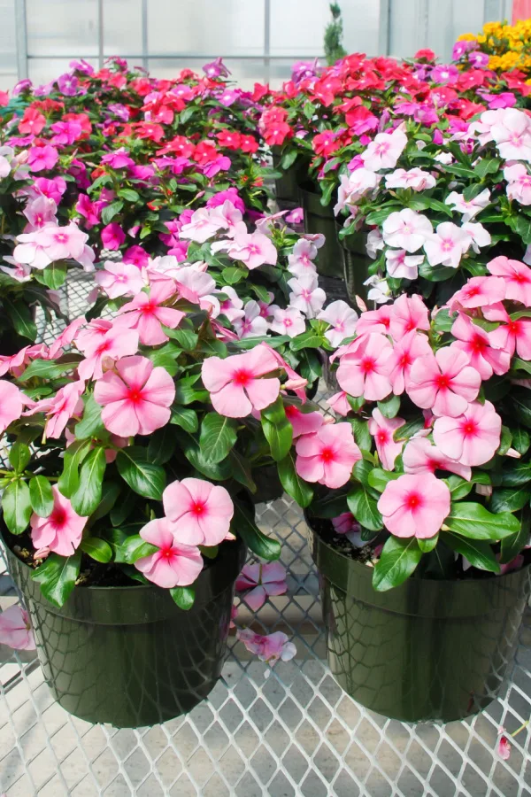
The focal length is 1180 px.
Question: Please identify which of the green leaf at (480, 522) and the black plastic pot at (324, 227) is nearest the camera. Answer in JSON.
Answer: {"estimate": "green leaf"}

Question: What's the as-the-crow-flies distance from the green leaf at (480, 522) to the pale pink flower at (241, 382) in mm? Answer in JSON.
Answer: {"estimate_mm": 180}

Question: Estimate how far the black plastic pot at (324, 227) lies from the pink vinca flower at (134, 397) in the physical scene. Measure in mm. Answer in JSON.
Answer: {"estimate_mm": 1025}

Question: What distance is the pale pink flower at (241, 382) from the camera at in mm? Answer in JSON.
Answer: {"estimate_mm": 760}

